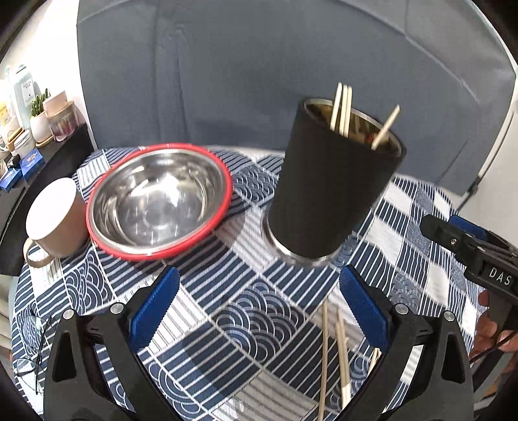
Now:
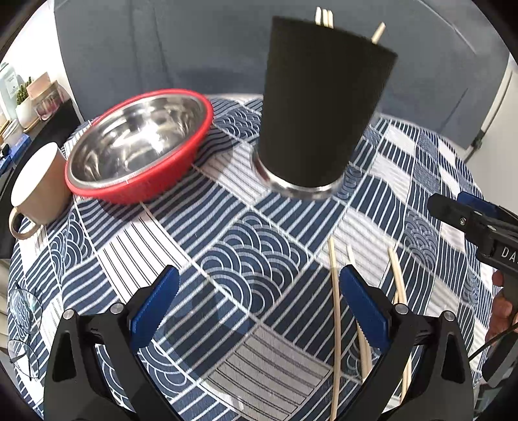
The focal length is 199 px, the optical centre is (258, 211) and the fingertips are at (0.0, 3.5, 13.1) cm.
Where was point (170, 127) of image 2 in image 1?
[190, 185]
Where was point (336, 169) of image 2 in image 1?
[336, 244]
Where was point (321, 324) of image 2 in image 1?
[311, 371]
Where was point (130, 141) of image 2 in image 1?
[148, 191]
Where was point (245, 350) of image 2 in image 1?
[249, 388]
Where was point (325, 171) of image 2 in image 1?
[327, 244]
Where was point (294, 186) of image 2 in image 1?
[298, 256]
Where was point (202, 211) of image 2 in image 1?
[217, 274]
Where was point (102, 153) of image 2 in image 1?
[121, 202]
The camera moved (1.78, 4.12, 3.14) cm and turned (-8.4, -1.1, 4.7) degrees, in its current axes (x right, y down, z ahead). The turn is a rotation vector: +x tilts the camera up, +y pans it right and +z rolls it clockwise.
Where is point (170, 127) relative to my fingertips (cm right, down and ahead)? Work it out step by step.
In image 1: (190, 185)
Lens distortion: too large to triangulate
Estimated depth ~ 21.1 cm
Right of the camera ~ -10.8 cm
Down from the camera ~ -10.3 cm
From the fingertips = (right, down, depth) - fingertips = (-10.8, -10.3, 21.1) - (0.0, 3.5, 13.1) = (-10.8, -13.8, 8.0) cm
Is that point where the fingertips would close? no
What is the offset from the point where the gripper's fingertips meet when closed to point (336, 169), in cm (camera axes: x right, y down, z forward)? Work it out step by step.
In image 1: (336, 244)
Lens distortion: too large to triangulate
Estimated depth ~ 18.6 cm
Right of the camera ~ 7.9 cm
Down from the camera ~ -4.1 cm
From the fingertips = (right, down, depth) - fingertips = (7.9, -4.1, 18.6) - (0.0, 3.5, 13.1) = (7.9, -7.6, 5.5) cm
Is that point where the fingertips would close? no
